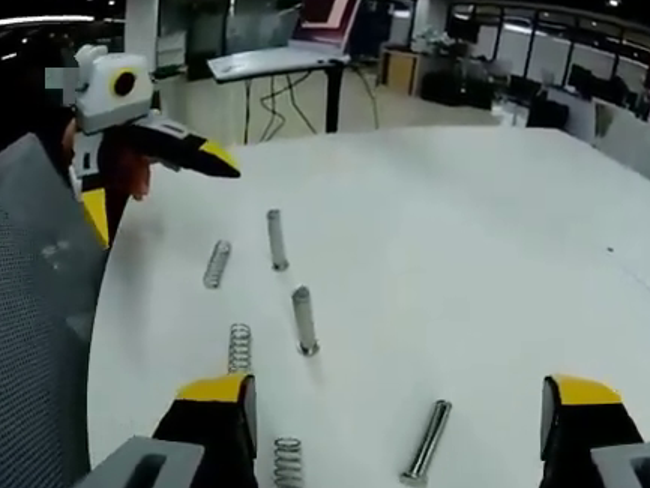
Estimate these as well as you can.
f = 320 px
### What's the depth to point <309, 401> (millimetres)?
187 millimetres.

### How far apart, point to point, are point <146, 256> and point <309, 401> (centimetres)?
24.0 centimetres.

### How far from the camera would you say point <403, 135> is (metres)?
0.622 metres.

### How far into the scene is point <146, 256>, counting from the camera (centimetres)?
31.1 centimetres.

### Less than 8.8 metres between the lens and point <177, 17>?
Yes.

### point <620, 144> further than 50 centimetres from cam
Yes.

